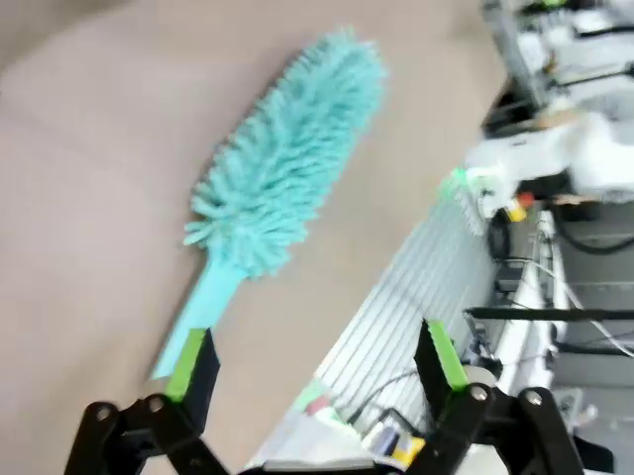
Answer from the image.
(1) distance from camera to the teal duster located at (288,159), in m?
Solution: 0.304 m from the camera.
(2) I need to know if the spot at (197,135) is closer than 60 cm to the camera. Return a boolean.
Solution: True
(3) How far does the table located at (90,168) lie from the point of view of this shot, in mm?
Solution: Roughly 238 mm.
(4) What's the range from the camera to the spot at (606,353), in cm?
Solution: The camera is 104.5 cm from the spot at (606,353).
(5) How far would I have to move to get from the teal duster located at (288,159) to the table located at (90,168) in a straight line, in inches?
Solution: Estimated: 6.6 in.
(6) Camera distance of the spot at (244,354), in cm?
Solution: Roughly 32.0 cm.
